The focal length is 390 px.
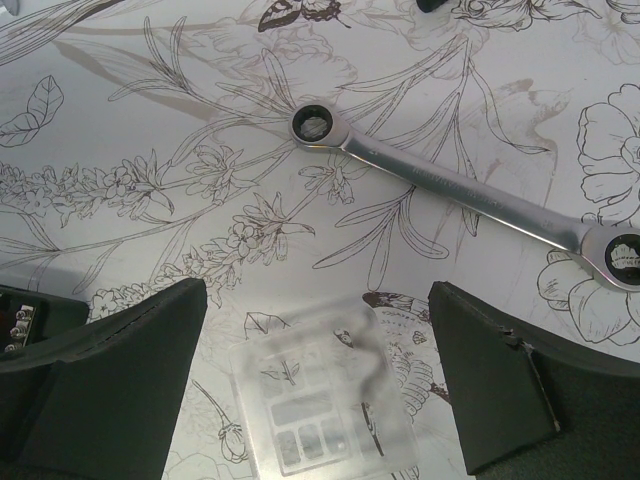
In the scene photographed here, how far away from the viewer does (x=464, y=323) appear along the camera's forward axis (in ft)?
0.377

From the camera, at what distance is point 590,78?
0.809 feet

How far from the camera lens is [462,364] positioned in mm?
116

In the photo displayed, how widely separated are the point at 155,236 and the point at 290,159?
0.339 ft

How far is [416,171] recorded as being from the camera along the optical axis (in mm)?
243

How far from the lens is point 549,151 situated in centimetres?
24.0

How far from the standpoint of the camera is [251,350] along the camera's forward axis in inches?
9.33

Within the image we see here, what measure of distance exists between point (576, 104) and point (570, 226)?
0.081 metres

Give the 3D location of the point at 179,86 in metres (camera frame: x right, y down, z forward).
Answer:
(-0.104, -0.112, 0.281)

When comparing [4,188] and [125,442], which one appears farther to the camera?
[4,188]

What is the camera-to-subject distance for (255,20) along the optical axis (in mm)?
285

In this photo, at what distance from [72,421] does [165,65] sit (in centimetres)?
27.9

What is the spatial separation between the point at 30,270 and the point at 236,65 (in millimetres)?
202

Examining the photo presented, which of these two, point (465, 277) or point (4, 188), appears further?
point (4, 188)

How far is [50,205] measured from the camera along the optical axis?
0.902 feet

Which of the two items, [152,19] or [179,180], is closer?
[179,180]

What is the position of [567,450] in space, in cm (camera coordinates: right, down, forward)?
(4.3, 3.7, 6.9)
